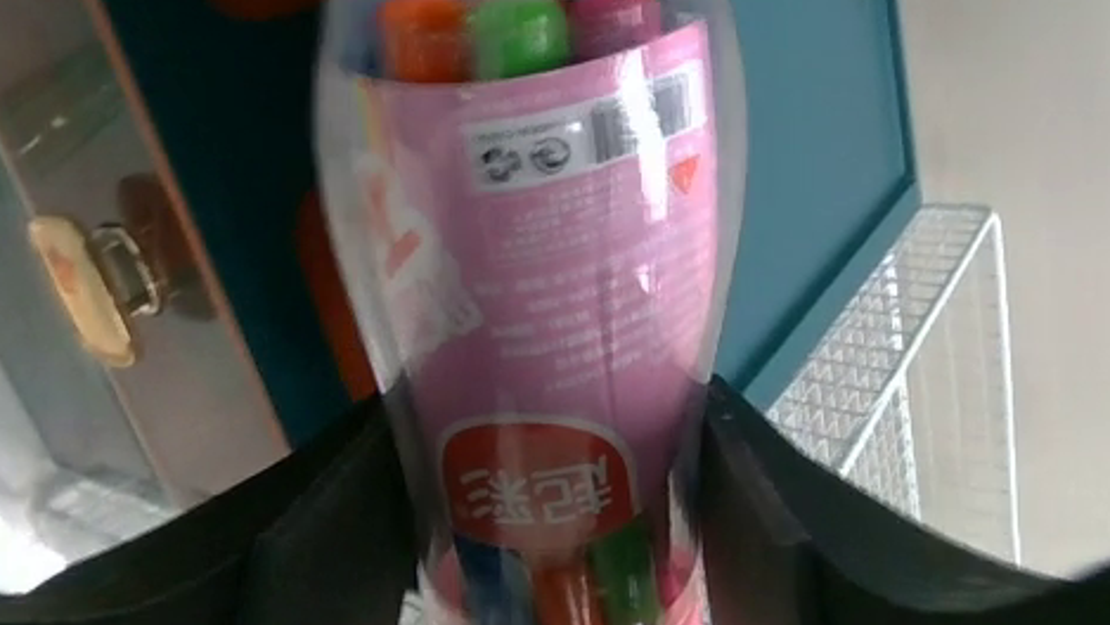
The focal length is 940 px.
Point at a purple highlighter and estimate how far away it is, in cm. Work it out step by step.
Position in the image: (618, 17)
Opposite edges: (570, 30), (660, 7)
Span in the image = √((660 - 570)² + (30 - 7)²) = 93 px
True span ≈ 1.0 cm
Depth = focal length · true span / span in the image = 940 · 1.0 / 93 = 10.1 cm
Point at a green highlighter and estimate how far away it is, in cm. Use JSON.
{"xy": [623, 552], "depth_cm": 12.3}
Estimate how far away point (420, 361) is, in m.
0.113
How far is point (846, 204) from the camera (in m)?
0.304
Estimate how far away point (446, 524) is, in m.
0.124
